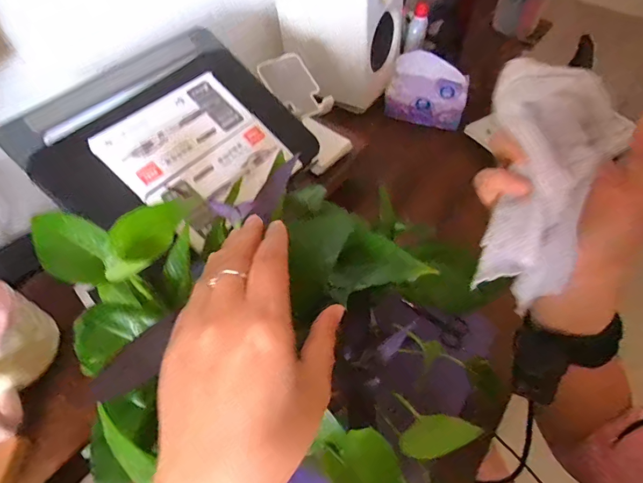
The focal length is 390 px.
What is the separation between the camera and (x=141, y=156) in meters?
0.379

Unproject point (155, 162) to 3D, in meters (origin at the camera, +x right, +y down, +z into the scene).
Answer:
(-0.160, -0.076, 0.383)

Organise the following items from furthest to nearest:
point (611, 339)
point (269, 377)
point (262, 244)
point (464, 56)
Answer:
point (464, 56), point (611, 339), point (262, 244), point (269, 377)

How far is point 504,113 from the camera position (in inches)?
8.98

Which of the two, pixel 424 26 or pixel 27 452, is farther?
pixel 424 26

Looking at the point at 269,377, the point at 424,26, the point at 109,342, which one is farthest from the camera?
the point at 424,26

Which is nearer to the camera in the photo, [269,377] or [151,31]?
[269,377]

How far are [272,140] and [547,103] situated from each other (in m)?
0.277

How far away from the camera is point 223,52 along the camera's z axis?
487 mm

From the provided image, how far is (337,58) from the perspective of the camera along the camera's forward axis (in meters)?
0.672

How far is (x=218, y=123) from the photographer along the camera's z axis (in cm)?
42.1

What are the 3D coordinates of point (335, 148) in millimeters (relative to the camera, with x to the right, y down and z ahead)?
(20, -135, 572)

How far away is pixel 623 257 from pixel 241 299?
25.3cm

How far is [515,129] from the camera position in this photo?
0.227 meters

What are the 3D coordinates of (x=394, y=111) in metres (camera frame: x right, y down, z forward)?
(0.133, -0.238, 0.721)

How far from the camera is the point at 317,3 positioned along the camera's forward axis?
618 millimetres

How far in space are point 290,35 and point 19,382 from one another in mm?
616

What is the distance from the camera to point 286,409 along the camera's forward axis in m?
0.173

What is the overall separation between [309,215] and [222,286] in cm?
18.7

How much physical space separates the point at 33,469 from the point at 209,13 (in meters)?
0.655

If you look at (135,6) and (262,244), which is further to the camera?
(135,6)

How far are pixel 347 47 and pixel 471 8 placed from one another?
60.0 centimetres

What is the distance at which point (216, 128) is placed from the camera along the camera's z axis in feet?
1.373
